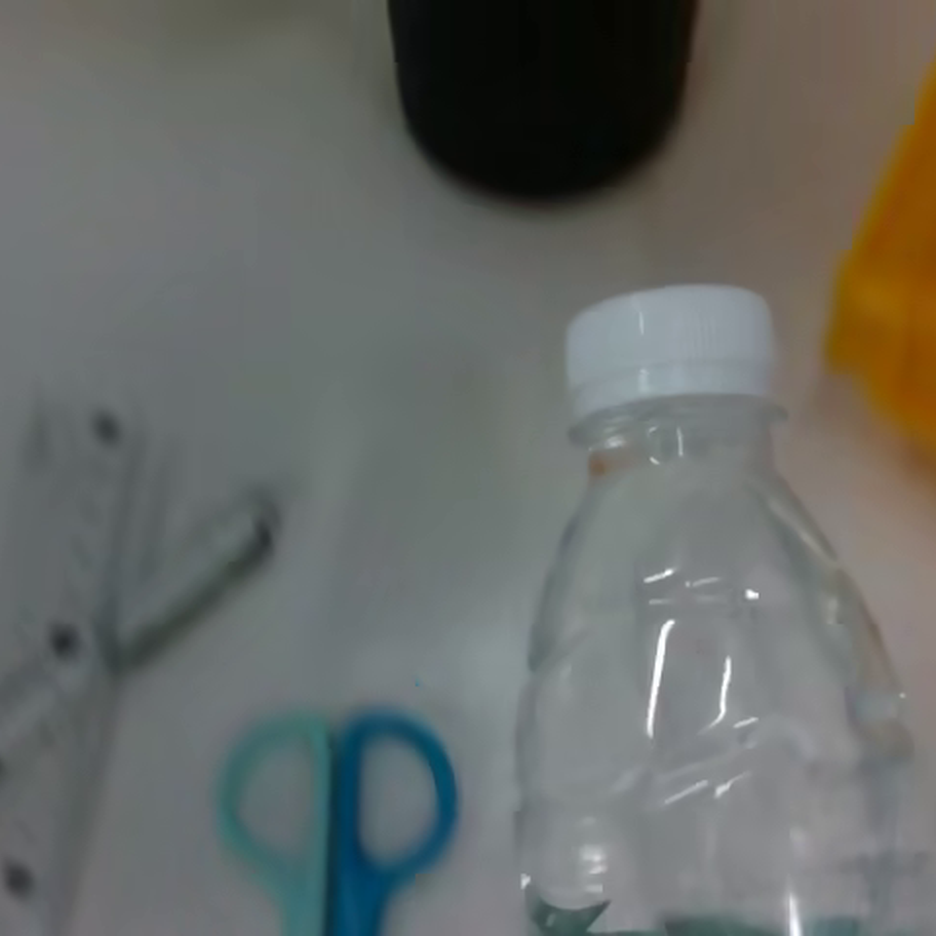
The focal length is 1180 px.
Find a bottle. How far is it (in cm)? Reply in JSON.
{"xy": [539, 98], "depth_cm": 29.0}
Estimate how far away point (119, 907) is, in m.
0.27
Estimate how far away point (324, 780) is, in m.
0.27
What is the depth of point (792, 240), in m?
0.31
